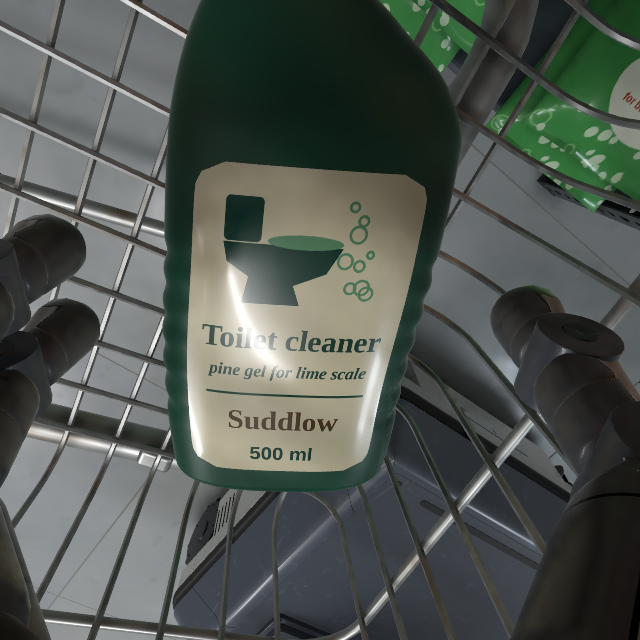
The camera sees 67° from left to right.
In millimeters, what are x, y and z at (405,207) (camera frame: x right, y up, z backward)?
(24, 32, -135)

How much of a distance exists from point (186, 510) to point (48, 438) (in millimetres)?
78

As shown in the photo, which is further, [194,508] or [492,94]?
[194,508]

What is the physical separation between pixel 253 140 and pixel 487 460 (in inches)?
5.08

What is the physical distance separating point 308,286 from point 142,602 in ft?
3.857

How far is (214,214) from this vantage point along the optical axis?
13.3 cm

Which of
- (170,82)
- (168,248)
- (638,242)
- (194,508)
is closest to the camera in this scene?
(168,248)

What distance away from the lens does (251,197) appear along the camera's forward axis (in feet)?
0.428

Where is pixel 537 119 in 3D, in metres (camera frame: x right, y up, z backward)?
(0.206, 0.190, -0.452)

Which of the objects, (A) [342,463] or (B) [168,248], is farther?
(A) [342,463]

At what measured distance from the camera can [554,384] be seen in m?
0.099

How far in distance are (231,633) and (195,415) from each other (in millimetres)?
106

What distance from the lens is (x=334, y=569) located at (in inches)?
25.45

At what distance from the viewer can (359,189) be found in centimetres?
13.0

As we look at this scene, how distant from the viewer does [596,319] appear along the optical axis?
2.598ft

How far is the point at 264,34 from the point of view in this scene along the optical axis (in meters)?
0.119

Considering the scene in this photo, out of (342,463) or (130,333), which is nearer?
(342,463)

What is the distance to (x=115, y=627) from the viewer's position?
0.617 feet

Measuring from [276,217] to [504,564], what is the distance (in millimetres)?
691

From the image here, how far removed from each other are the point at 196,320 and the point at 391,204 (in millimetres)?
68

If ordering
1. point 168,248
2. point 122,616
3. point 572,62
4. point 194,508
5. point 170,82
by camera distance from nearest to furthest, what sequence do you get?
point 168,248 → point 572,62 → point 170,82 → point 194,508 → point 122,616

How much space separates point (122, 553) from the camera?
0.210 metres

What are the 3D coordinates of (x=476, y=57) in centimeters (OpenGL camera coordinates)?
(5.6, 9.3, -17.0)
